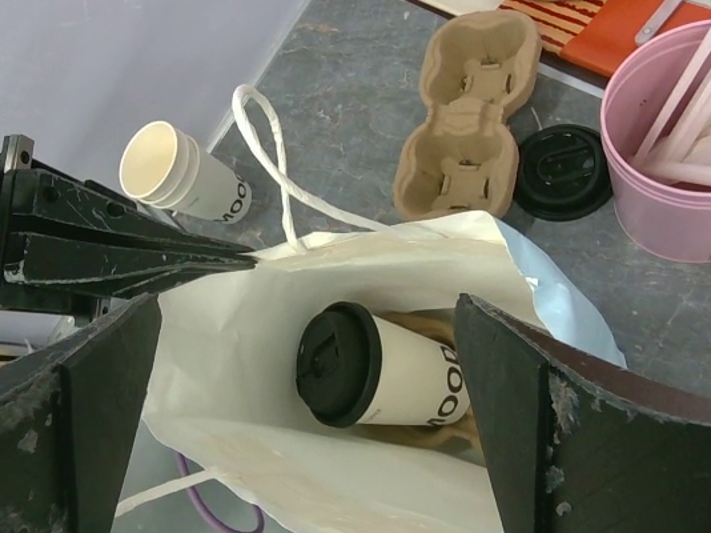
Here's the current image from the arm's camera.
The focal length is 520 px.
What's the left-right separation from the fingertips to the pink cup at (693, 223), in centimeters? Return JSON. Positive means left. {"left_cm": -23.3}
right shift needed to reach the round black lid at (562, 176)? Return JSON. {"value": true}
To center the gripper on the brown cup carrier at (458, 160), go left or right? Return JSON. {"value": "right"}
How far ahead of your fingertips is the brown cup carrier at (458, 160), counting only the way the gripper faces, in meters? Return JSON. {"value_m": 0.298}
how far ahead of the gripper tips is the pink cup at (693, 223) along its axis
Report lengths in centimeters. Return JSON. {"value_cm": 12.5}
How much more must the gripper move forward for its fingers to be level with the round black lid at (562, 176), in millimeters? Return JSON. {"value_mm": 245}
